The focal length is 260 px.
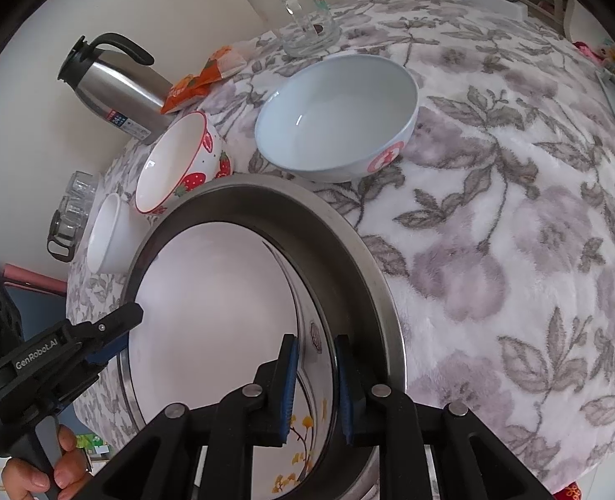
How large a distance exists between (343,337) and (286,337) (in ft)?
0.08

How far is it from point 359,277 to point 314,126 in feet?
0.44

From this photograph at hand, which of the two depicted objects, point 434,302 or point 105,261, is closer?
point 434,302

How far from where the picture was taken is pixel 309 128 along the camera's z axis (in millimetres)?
183

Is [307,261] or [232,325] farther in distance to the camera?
[232,325]

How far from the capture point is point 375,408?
0.07 m

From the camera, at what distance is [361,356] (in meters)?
0.10

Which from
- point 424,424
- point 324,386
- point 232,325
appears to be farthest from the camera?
point 232,325

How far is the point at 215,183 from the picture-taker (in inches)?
6.18

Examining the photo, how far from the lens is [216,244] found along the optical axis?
6.04 inches

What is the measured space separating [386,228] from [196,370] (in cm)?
17.5

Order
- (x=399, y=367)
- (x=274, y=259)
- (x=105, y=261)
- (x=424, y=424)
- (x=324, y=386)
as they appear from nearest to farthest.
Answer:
(x=424, y=424)
(x=399, y=367)
(x=324, y=386)
(x=274, y=259)
(x=105, y=261)

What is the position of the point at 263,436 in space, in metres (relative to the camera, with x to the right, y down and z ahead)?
(-0.013, 0.053, 0.058)

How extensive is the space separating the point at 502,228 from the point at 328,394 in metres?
0.14

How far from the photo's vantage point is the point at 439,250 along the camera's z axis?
0.466ft

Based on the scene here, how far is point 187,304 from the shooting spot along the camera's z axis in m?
0.17

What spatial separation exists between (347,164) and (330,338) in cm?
8.5

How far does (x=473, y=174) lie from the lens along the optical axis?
0.466 feet

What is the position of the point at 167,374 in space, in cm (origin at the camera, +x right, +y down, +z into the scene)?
(-11.7, 10.0, 16.9)

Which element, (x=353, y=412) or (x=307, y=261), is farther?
(x=307, y=261)

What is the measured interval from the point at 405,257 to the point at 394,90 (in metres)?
0.12

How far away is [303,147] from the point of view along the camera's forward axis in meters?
0.18

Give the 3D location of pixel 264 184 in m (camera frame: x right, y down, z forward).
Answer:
(-0.024, -0.037, 0.137)
